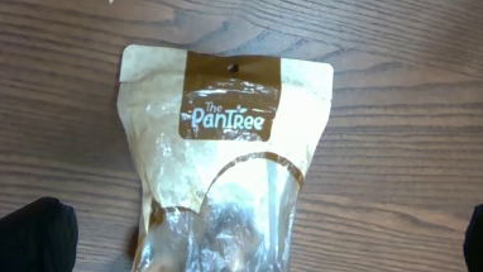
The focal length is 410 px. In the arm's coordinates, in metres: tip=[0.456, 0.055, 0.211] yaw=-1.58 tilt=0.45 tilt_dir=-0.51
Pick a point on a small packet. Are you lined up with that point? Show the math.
Small packet: at (224, 115)
Going straight down, the gripper lands at: (201, 108)
Offset right in the image ≈ 0.017 m
Offset up in the image ≈ -0.006 m
Image right, in the arm's axes = (cos(yaw), sin(yaw)) = (cos(-1.58), sin(-1.58)) = (-0.009, -1.000)
Image up, in the arm's axes = (-sin(yaw), cos(yaw)) = (1.000, -0.009)
Move = offset right × image right + offset up × image up = 0.017 × (-0.009, -1.000) + (-0.006) × (1.000, -0.009) = (-0.006, -0.017) m
New position = tip + move = (0.456, 0.055) + (-0.006, -0.017) = (0.450, 0.038) m
Distance to move = √((-0.006)² + (-0.017)²) = 0.018 m
Lined up (within 0.02 m)? 0.018 < 0.02, so yes
